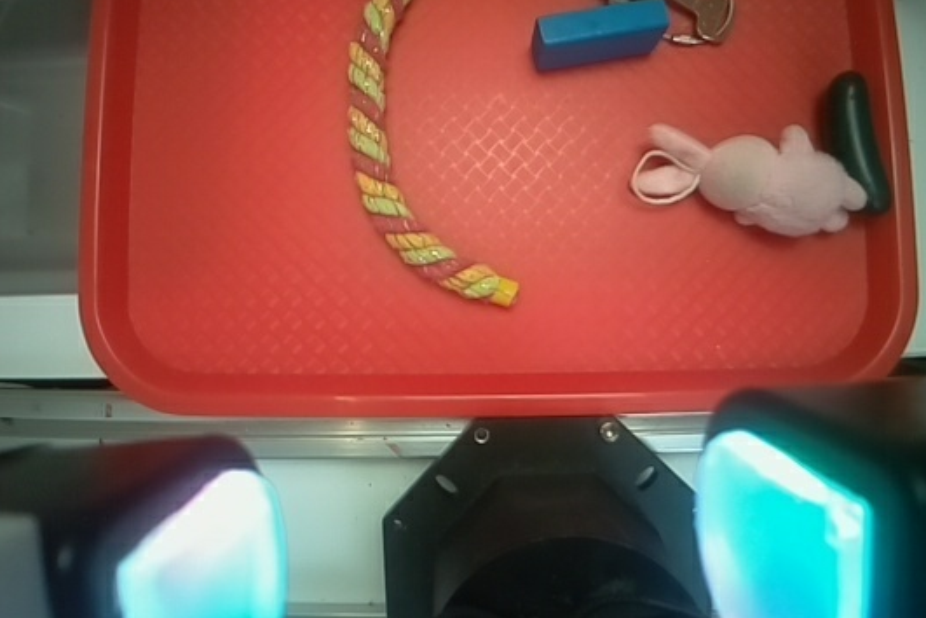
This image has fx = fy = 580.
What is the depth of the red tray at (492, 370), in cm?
29.1
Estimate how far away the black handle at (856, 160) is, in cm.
28.6
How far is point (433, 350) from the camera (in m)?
0.282
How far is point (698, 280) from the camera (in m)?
0.286
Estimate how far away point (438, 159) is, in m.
0.286
